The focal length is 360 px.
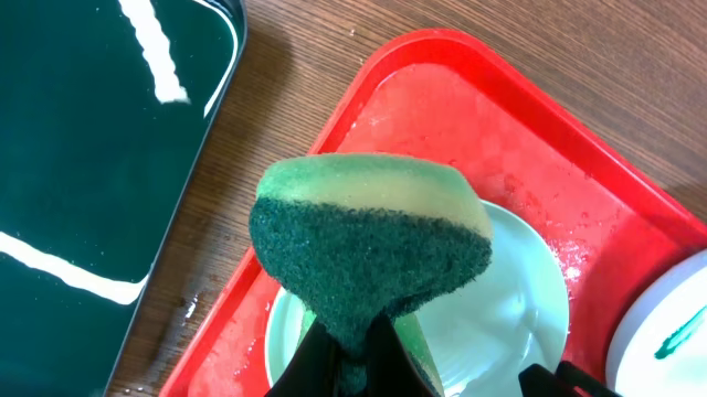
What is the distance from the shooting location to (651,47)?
214 millimetres

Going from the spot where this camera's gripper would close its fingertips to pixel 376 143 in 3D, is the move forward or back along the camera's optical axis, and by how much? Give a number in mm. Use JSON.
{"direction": "forward", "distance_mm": 108}

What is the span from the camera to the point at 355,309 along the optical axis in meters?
0.073

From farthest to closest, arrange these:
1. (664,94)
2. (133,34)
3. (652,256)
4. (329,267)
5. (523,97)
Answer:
(652,256)
(664,94)
(523,97)
(133,34)
(329,267)

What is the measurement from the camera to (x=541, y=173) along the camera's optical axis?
0.220 m

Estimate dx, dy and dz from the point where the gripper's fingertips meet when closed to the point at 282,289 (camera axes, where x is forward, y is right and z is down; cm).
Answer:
(11.4, -4.1, 1.9)

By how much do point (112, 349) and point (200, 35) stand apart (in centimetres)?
18.4

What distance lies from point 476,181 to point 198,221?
0.537 feet

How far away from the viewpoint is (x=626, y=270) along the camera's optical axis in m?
0.244

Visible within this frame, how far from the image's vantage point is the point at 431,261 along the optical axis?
7.3 centimetres

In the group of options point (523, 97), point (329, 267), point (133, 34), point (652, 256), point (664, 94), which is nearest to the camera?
point (329, 267)

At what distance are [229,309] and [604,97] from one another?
26.1cm

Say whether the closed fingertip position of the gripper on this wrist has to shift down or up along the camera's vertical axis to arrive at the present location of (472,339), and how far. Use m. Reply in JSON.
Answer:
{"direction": "down", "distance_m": 0.058}

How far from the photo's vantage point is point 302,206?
2.77 inches

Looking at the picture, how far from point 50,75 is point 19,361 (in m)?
0.161

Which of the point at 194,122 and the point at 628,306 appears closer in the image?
the point at 194,122

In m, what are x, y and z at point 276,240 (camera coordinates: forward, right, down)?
(0.071, -0.015, 0.008)

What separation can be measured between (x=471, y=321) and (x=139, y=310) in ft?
0.663

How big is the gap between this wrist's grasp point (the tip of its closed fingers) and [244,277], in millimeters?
126

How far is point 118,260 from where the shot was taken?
19.8 centimetres

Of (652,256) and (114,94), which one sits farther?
(652,256)

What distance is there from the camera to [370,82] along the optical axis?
18.9 centimetres

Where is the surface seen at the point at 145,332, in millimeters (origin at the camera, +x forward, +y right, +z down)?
(210, -124, 79)

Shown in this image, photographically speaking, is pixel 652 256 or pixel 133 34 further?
pixel 652 256

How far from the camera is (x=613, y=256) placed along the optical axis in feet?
0.787

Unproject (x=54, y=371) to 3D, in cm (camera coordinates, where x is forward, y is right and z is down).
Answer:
(20.6, -17.3, 10.0)

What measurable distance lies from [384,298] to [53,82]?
0.656ft
